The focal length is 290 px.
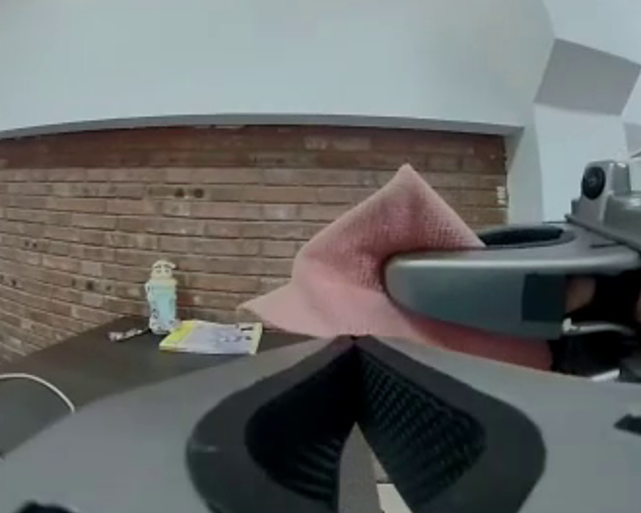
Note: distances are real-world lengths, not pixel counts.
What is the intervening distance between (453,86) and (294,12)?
58.1 cm

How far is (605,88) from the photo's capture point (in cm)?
59.5

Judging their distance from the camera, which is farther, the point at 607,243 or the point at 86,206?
the point at 86,206

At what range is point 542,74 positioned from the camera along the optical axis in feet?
2.02

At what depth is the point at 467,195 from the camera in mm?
905

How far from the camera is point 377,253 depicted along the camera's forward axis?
0.432 ft

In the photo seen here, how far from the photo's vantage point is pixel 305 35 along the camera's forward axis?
29.89 inches

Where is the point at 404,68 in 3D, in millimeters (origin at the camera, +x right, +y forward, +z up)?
(253, 747, 564)

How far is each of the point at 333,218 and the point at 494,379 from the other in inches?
34.88

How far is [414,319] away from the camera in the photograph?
0.13 m

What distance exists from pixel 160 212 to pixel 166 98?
0.40m

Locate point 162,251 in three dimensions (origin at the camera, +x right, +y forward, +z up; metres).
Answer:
(-0.563, 1.005, 0.001)

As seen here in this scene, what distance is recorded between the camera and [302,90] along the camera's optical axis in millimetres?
780

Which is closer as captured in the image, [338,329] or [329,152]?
[338,329]

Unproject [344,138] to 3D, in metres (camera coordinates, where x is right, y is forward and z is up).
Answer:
(0.077, 0.906, 0.384)

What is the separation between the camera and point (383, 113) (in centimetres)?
76.8

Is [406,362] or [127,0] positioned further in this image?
[127,0]

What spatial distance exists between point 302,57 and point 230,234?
62.1 cm

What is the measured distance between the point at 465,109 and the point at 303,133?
0.53 meters

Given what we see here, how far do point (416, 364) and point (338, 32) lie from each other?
987mm

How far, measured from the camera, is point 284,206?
95.4 cm
